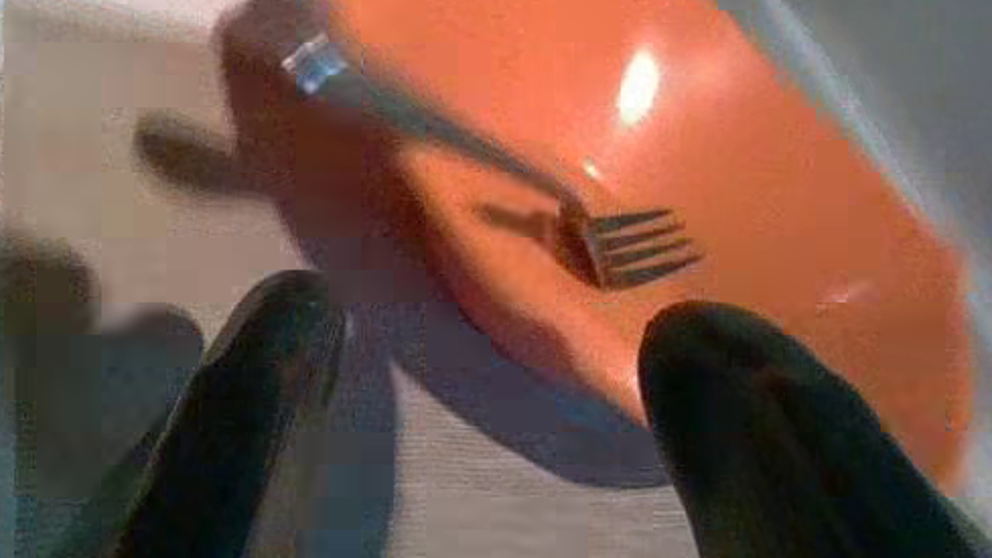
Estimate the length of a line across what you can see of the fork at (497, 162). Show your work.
Physical size ~ 14.4 cm
Edges: (248, 7), (674, 273)
Size in the image = sqrt((674 - 248)**2 + (273 - 7)**2) = 502 px
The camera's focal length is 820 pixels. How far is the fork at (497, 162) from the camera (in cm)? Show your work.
Depth = focal length * physical size / size in the image = 820 * 14.4 / 502 = 23.5 cm
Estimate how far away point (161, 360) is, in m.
0.15
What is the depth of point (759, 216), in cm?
23.7
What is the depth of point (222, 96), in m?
0.20
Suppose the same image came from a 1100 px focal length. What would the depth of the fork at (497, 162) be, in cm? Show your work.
Depth = focal length * physical size / size in the image = 1100 * 14.4 / 502 = 31.6 cm
